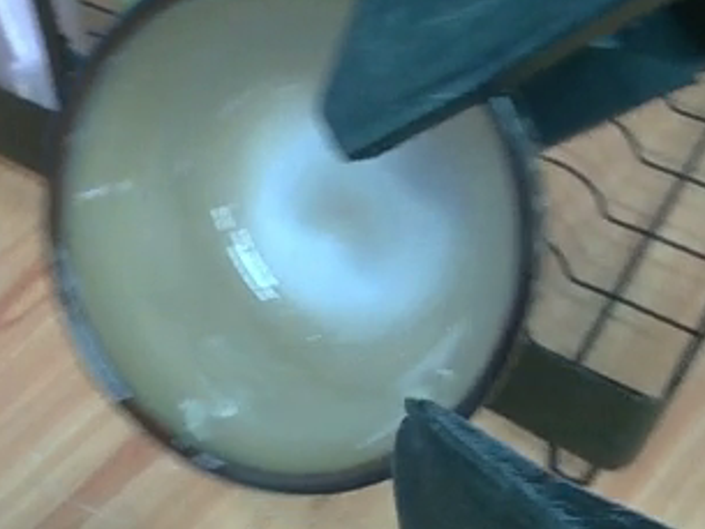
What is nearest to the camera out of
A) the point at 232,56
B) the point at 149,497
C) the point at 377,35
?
the point at 377,35

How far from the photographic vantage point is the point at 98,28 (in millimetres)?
529

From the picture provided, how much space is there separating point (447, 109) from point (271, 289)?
62 millimetres

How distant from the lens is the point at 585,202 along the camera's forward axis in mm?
477

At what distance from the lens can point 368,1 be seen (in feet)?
0.590

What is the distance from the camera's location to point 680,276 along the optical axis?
455 millimetres

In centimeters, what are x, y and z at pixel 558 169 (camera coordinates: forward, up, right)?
(48.7, 4.3, 9.0)

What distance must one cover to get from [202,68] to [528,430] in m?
0.214

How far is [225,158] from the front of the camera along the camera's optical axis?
221 millimetres

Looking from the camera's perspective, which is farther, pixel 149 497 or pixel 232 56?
pixel 149 497

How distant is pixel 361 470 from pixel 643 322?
256mm

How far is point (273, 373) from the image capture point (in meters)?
0.220

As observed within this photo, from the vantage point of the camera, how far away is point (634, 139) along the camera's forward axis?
1.626ft

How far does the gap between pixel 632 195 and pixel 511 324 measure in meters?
0.304

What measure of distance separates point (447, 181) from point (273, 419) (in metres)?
0.063

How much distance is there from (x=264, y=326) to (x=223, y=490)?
18.0 centimetres

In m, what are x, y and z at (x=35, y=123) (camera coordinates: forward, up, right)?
(0.413, 0.061, -0.135)

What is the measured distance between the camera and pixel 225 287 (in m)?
0.223

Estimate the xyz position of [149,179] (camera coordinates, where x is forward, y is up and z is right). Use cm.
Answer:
(22.2, 1.9, -4.6)

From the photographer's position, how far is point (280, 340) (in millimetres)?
220

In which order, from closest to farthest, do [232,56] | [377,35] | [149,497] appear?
[377,35] → [232,56] → [149,497]

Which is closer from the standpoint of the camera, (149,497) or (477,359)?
(477,359)
